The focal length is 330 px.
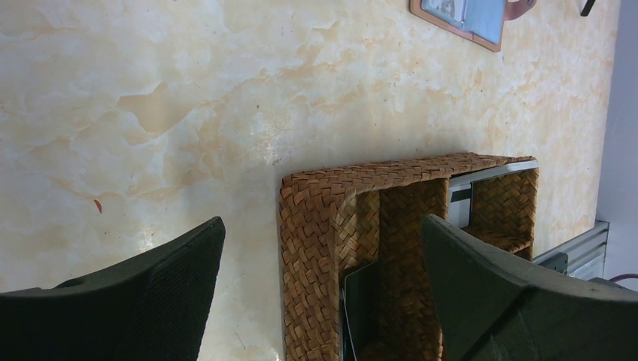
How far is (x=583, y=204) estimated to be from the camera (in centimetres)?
61.4

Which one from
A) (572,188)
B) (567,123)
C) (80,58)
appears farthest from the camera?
(572,188)

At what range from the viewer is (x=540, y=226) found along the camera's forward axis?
527 millimetres

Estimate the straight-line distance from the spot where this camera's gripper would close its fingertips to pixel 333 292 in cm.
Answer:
8.3

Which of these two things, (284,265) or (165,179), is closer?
(165,179)

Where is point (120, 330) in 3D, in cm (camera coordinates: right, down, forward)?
(-4.5, 3.3, 7.1)

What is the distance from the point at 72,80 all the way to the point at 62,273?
11.4cm

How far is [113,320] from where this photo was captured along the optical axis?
69mm

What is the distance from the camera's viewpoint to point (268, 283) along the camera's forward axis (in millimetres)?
271

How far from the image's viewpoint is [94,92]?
189 mm

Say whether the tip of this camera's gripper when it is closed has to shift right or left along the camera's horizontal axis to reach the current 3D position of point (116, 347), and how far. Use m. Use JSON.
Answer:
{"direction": "left", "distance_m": 0.045}

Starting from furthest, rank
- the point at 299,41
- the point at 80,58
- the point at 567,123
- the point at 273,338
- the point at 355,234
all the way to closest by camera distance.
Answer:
the point at 567,123 > the point at 355,234 > the point at 273,338 > the point at 299,41 > the point at 80,58

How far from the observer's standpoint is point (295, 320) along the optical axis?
26.1 centimetres

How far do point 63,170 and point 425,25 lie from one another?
32.7 centimetres

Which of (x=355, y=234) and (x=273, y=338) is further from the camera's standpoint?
(x=355, y=234)

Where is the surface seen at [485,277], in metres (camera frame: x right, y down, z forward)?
(0.045, 0.027, 0.089)

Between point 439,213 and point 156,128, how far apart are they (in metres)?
0.22

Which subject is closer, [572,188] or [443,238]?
[443,238]

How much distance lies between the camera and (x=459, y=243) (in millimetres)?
109

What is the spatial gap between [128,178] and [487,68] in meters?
0.40

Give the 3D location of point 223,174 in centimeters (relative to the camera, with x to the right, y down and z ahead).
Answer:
(-7.4, -0.5, 23.7)

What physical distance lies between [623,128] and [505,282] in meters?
0.79

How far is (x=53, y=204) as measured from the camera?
186 millimetres

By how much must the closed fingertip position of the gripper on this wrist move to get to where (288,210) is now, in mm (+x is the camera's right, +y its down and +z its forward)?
(-27, 3, 100)

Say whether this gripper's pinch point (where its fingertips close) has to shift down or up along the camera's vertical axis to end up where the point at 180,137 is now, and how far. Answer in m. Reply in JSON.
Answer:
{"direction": "up", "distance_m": 0.048}

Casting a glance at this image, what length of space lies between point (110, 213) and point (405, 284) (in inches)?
9.72

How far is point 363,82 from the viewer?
294 mm
